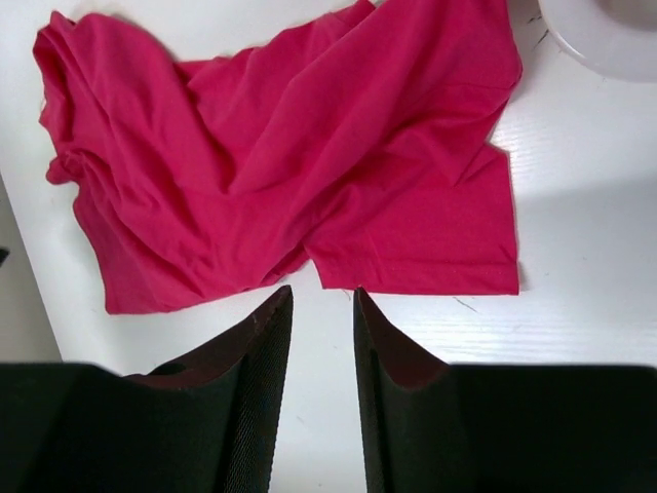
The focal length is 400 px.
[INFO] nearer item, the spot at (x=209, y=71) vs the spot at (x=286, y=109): spot at (x=286, y=109)
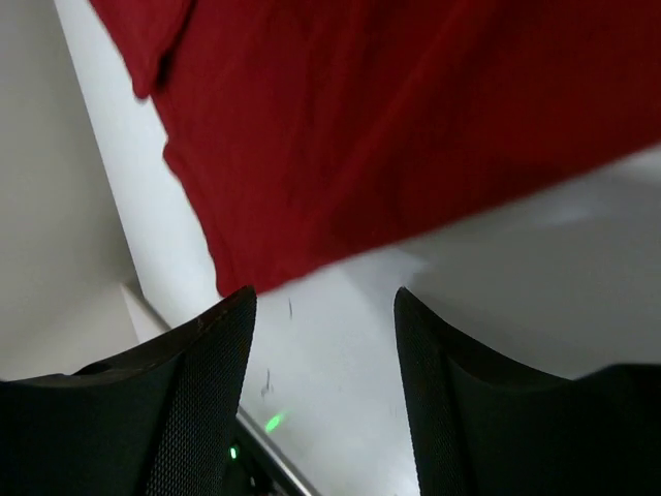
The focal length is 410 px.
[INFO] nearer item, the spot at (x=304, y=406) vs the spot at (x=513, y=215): spot at (x=513, y=215)
